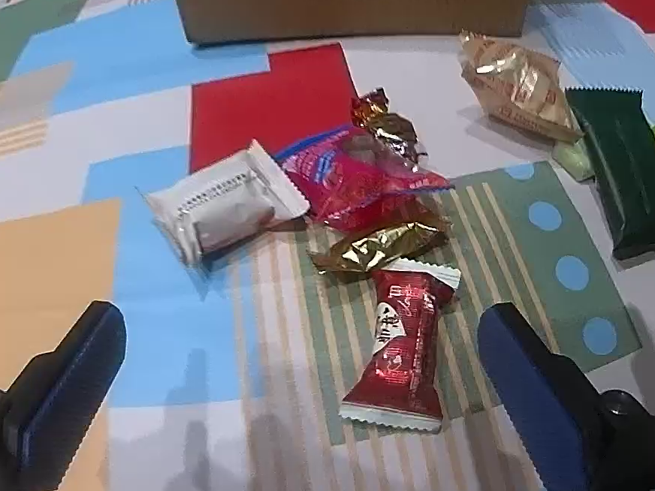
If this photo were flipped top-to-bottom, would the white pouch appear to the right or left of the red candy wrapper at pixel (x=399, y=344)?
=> left
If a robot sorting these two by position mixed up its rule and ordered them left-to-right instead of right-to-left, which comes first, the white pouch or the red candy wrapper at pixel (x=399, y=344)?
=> the white pouch
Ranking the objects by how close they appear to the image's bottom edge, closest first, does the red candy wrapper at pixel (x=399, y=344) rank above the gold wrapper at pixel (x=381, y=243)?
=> yes
